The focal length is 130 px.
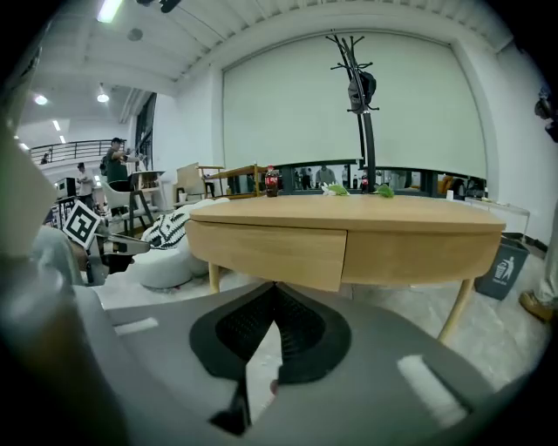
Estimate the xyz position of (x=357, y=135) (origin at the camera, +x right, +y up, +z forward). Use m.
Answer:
(0.767, 0.781, 1.039)

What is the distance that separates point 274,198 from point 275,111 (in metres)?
1.315

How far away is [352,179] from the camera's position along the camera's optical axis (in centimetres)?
147.5

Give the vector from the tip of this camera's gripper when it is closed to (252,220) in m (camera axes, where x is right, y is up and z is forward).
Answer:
(-0.036, 0.046, 0.123)

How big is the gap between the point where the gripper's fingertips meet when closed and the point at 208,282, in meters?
0.747

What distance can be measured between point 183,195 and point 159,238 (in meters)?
0.800

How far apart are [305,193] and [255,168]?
745 mm

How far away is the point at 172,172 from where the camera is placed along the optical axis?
204.1 cm

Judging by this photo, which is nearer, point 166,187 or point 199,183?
point 199,183

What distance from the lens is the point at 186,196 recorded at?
4.435 ft

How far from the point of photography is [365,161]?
1.072m

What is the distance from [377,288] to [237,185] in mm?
2044

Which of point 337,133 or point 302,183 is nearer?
point 337,133

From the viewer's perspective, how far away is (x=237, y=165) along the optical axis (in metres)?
1.648

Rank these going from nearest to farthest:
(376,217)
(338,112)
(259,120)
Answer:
(376,217) < (338,112) < (259,120)

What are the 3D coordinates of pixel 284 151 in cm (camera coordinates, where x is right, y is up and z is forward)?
(8.5, 72.1, 136.5)

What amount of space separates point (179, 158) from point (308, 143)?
6.924 feet

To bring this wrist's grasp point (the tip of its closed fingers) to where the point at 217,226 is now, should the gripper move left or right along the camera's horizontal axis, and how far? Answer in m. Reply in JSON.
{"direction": "left", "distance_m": 0.122}

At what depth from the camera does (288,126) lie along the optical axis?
1.280 m

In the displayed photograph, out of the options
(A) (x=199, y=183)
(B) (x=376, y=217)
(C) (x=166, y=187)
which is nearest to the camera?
(B) (x=376, y=217)

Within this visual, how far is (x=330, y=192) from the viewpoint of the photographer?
53.6 centimetres

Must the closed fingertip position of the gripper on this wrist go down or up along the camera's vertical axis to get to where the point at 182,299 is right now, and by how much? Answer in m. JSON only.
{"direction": "down", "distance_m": 0.366}

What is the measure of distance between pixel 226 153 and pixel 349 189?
64.46 inches

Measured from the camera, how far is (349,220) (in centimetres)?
16.9

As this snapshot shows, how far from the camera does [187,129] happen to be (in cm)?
165.8

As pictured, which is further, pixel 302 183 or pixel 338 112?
pixel 302 183

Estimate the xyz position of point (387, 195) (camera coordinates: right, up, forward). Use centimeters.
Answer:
(40.4, 7.8, 39.9)
